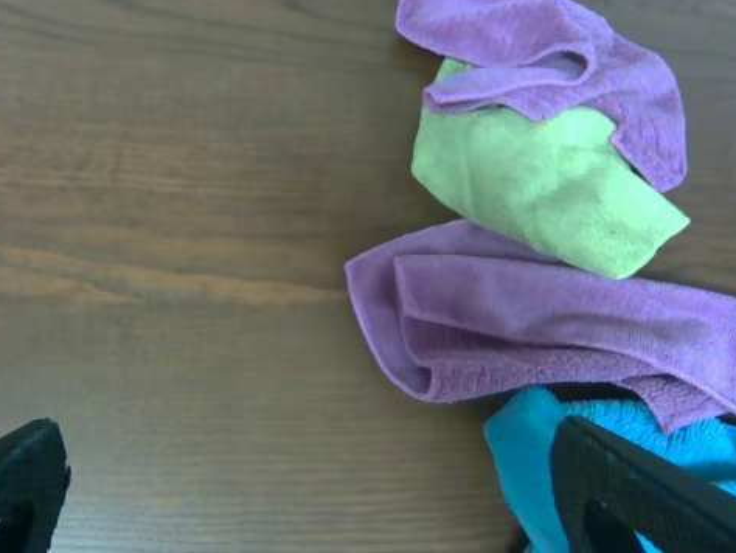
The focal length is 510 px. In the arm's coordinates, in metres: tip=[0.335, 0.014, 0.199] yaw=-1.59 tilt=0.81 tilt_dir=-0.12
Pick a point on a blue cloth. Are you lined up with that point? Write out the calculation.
Blue cloth: at (732, 454)
Going straight down, the gripper lands at: (265, 465)
Gap right in the picture: about 0.268 m
Gap up in the picture: about 0.007 m
Picture right, in the arm's axes = (cos(yaw), sin(yaw)) = (cos(-1.59), sin(-1.59)) = (-0.019, -1.000)
Picture up, in the arm's axes = (-sin(yaw), cos(yaw)) = (1.000, -0.019)
Move = gap right * picture right + gap up * picture up = 0.268 * (-0.019, -1.000) + 0.007 * (1.000, -0.019) = (0.002, -0.268) m
Target = tip + move = (0.335, 0.014) + (0.002, -0.268) = (0.337, -0.254) m
Length of the move = sqrt(0.002^2 + (-0.268)^2) = 0.268 m
Lined up (within 0.02 m)? 0.268 >= 0.02, so no
